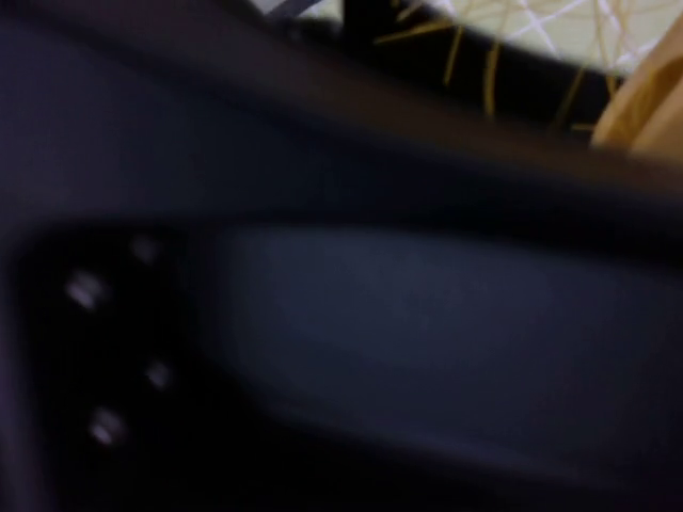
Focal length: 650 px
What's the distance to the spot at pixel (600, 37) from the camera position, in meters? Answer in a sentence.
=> The distance between the lens and the spot at pixel (600, 37) is 0.388 m.
